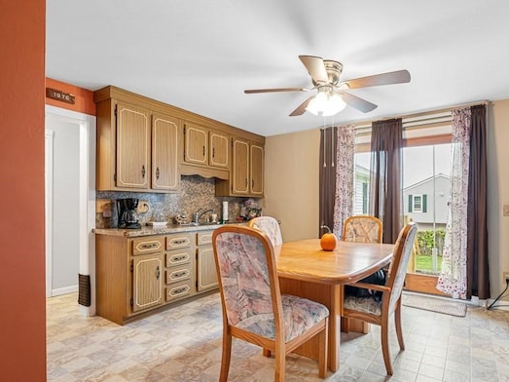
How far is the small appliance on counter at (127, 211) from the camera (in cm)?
306.8
